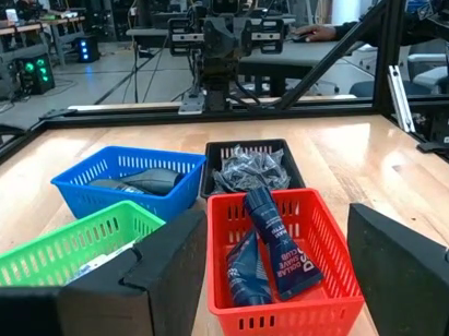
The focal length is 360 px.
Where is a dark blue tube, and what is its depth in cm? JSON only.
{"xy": [297, 274], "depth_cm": 31.1}
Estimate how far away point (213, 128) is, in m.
0.739
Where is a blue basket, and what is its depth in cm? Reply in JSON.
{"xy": [117, 162], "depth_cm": 49.8}
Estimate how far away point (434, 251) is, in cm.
7.3
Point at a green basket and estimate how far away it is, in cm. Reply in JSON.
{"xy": [42, 263], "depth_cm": 30.4}
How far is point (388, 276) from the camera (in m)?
0.080
